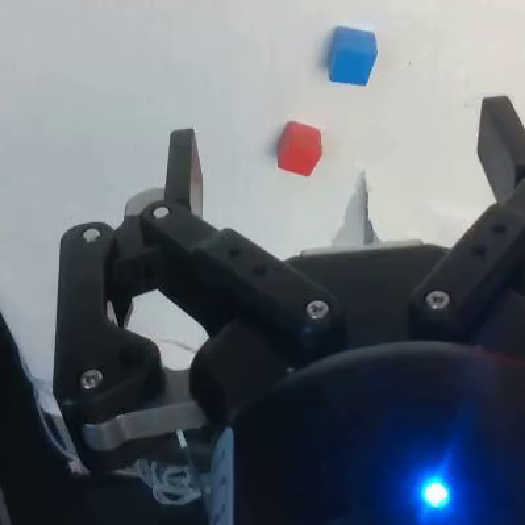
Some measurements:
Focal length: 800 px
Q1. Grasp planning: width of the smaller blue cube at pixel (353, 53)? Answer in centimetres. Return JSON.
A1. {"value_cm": 3.6}

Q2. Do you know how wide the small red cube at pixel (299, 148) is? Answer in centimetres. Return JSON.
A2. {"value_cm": 3.6}

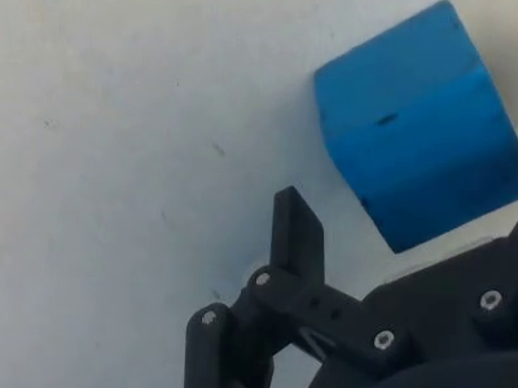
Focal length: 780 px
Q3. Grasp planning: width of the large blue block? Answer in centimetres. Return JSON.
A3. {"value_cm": 4.9}

